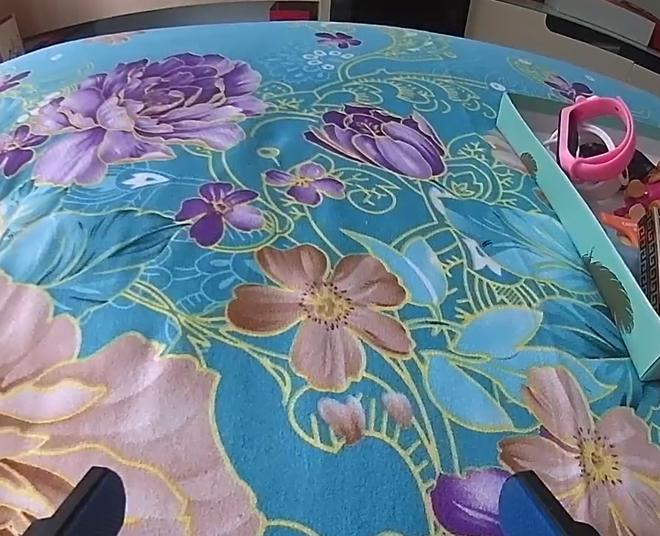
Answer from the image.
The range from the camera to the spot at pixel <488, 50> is 439 mm.
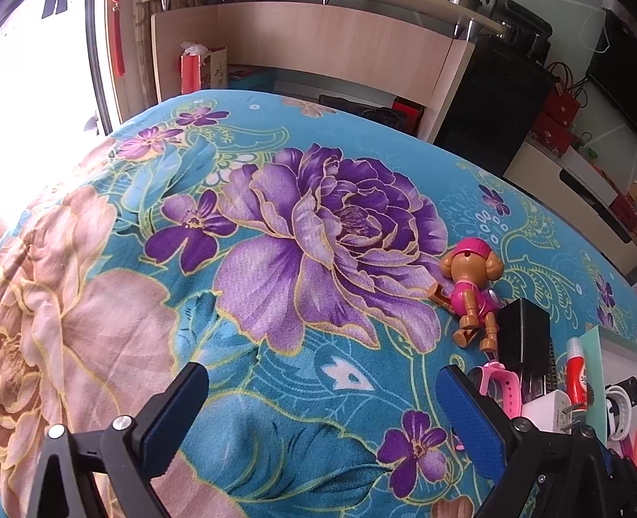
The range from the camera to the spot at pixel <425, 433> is 120 mm.
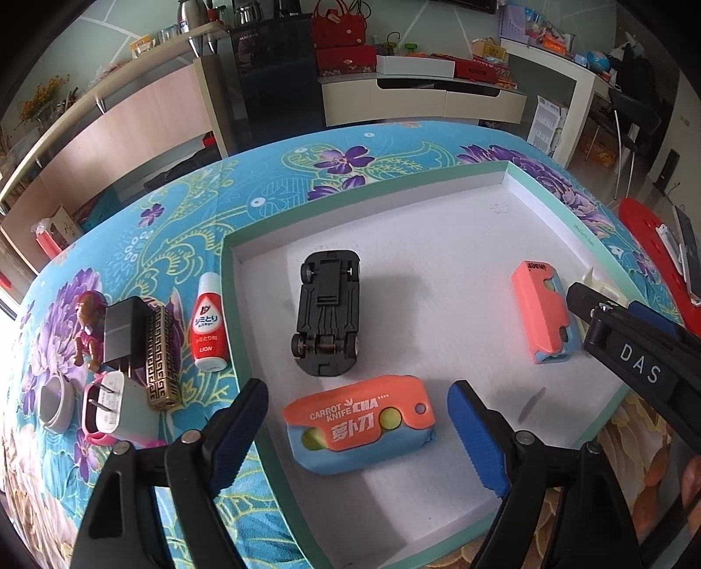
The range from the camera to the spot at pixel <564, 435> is 117 mm.
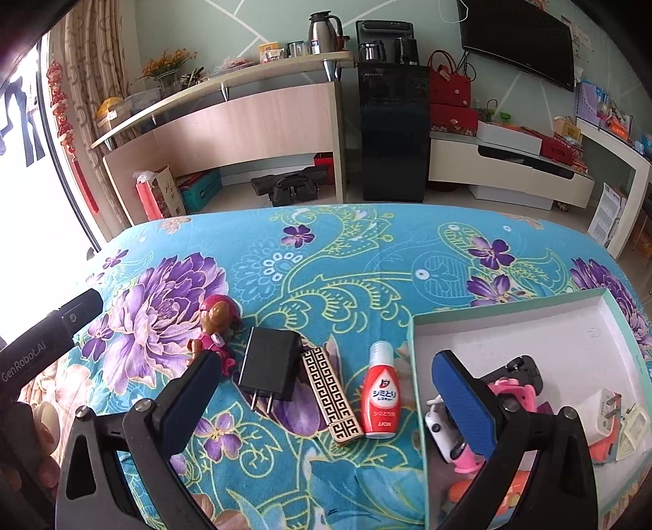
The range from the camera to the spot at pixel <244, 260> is 295 mm.
